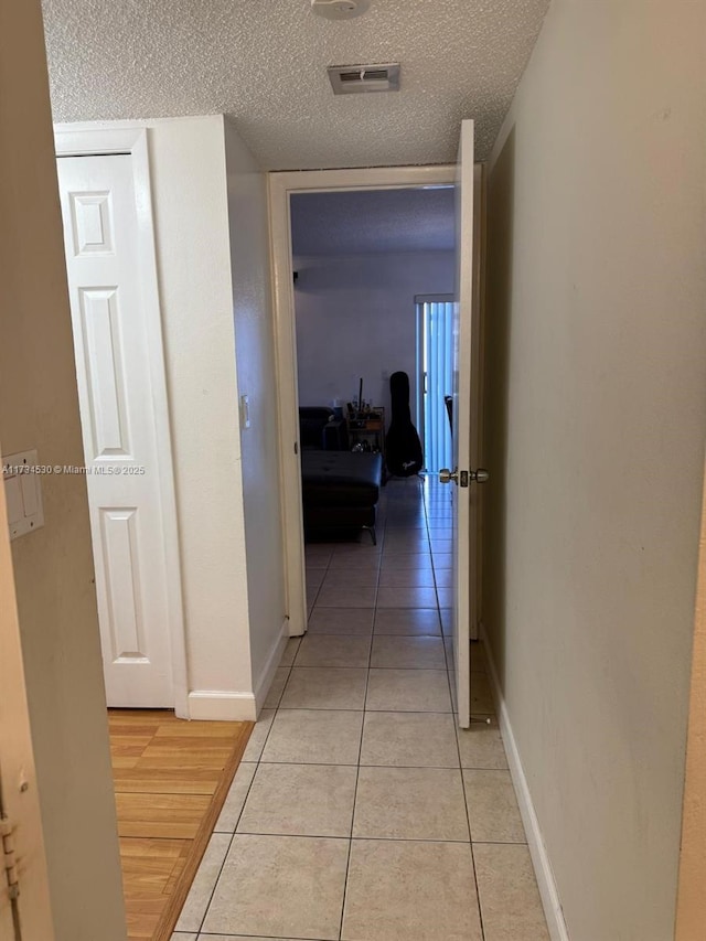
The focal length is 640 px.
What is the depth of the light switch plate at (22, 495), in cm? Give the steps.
Endpoints: (19, 453), (26, 534)
Actual span ~ 12.1 cm
Apparent span = sqrt((26 - 19)**2 + (534 - 453)**2) = 81 px
Depth = focal length * actual span / apparent span = 640 * 12.1 / 81 = 95.6 cm
